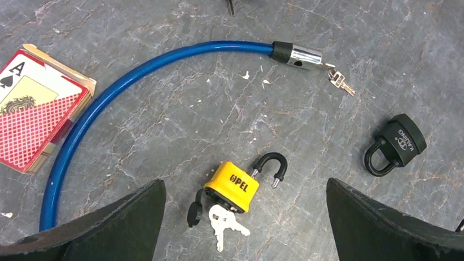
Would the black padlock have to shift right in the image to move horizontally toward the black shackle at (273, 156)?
no

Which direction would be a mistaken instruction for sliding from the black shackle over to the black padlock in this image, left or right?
left

